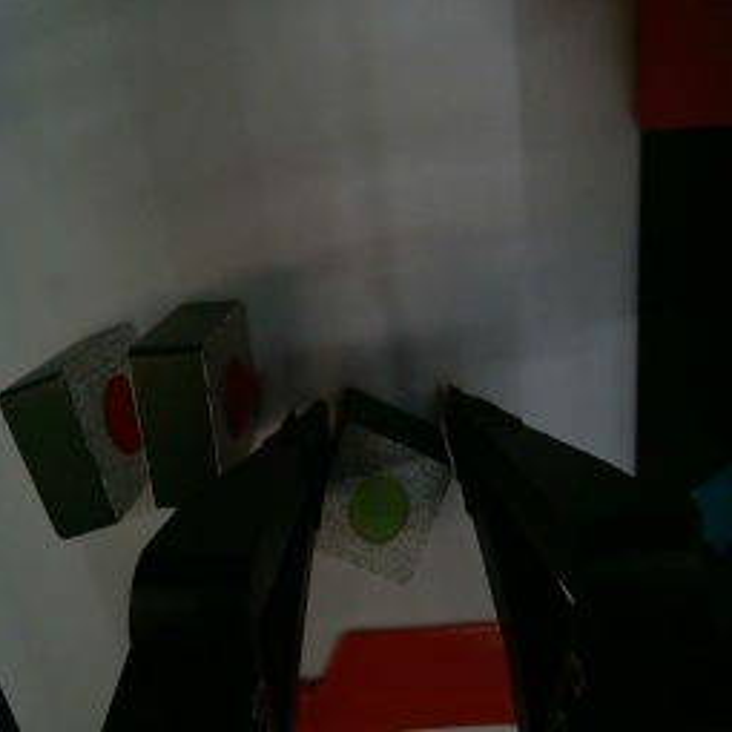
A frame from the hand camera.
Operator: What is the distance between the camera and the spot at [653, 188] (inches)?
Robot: 5.5
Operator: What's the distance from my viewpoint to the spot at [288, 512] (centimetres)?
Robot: 9.3
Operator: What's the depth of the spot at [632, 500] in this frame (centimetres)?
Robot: 7.8
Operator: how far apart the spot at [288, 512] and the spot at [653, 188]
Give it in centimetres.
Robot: 13.3
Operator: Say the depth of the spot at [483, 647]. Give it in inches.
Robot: 7.5
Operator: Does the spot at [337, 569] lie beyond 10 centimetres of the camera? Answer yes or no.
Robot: Yes
